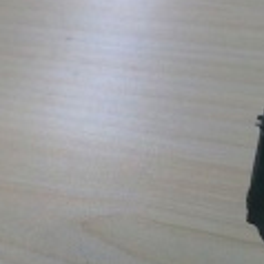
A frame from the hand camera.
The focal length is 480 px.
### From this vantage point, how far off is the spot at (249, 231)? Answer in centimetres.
From where the picture was taken, the spot at (249, 231) is about 17.1 cm away.

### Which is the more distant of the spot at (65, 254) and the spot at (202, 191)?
Between the spot at (65, 254) and the spot at (202, 191), the object deeper in the scene is the spot at (202, 191).

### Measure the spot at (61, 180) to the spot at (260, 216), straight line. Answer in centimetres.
The distance separating the spot at (61, 180) and the spot at (260, 216) is roughly 8.9 cm.

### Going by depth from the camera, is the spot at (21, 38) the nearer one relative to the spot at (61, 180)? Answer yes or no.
No.

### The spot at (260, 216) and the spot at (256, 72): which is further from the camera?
Between the spot at (260, 216) and the spot at (256, 72), the one lying at greater depth is the spot at (256, 72).

